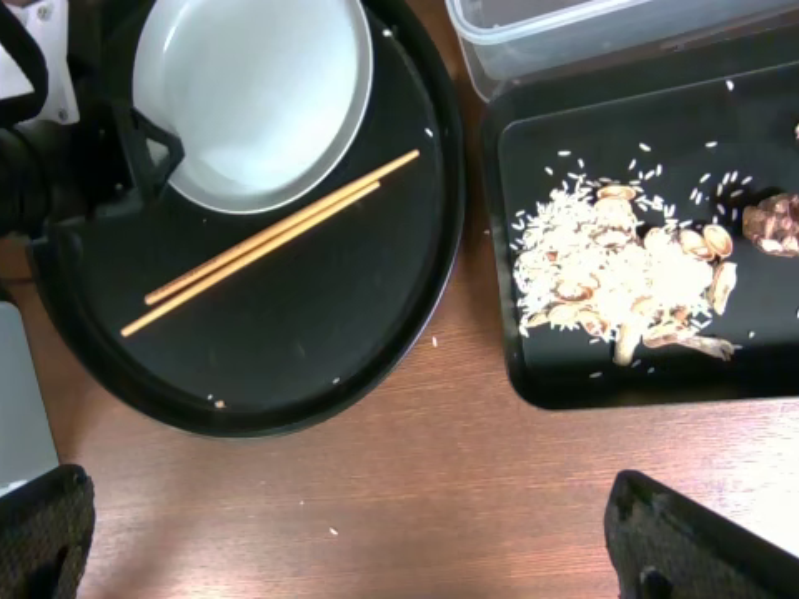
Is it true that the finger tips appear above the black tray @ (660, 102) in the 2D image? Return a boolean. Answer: False.
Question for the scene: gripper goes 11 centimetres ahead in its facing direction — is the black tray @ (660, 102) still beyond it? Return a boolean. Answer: true
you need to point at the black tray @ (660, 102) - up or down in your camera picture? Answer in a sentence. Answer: In the camera picture, the jaws need to travel toward the black tray @ (660, 102) by going up.
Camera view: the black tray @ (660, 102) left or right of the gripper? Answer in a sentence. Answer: In this image, the black tray @ (660, 102) sits on the gripper's right.
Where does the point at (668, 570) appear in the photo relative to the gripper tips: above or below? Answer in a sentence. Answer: The point at (668, 570) appears below the gripper tips in the photo.
